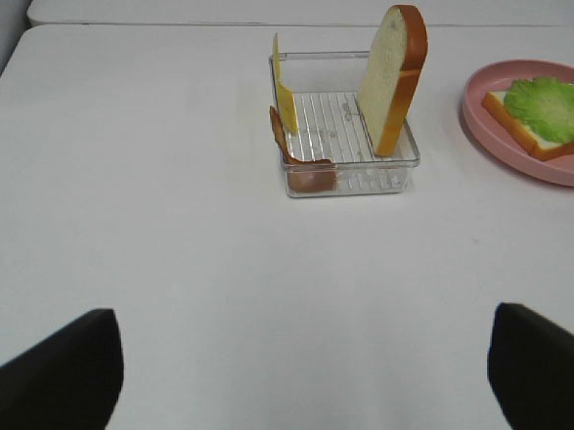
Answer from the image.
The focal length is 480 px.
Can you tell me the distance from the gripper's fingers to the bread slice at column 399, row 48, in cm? About 39.5 cm from the bread slice at column 399, row 48.
